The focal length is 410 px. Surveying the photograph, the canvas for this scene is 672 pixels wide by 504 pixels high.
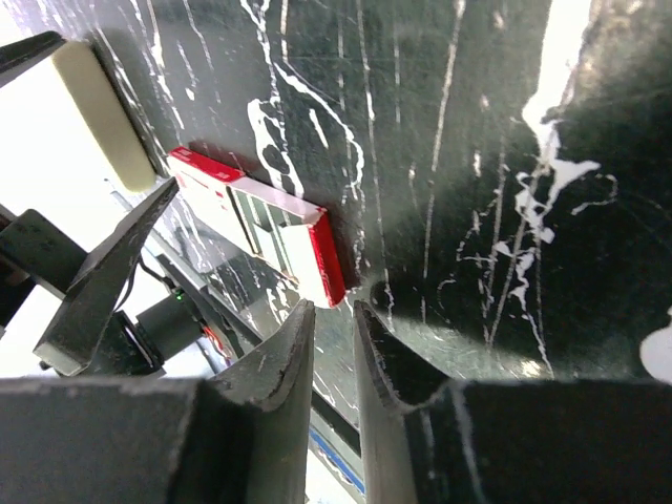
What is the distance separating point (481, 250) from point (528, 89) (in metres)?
0.037

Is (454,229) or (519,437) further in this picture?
(454,229)

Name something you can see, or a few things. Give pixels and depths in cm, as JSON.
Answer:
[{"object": "box", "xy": [263, 226], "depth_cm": 16.7}]

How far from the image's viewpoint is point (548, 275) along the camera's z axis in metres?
0.082

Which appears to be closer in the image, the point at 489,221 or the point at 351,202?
the point at 489,221

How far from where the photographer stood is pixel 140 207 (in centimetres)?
23.7

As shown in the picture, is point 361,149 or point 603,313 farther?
point 361,149

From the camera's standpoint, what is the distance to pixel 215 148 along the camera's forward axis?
18.8 cm

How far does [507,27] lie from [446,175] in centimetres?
3.2

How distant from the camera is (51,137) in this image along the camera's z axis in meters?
0.585

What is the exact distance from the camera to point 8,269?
20.0cm

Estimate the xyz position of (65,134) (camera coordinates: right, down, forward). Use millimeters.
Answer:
(-401, -177, 594)

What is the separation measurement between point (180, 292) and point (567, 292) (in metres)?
0.461

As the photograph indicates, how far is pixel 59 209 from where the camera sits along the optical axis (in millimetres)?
631

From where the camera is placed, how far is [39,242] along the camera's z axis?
0.219m

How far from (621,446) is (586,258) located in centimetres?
5.1

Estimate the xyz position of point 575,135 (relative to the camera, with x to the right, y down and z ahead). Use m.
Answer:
(0.037, -0.019, 0.064)

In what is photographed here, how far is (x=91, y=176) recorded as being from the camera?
0.642 meters
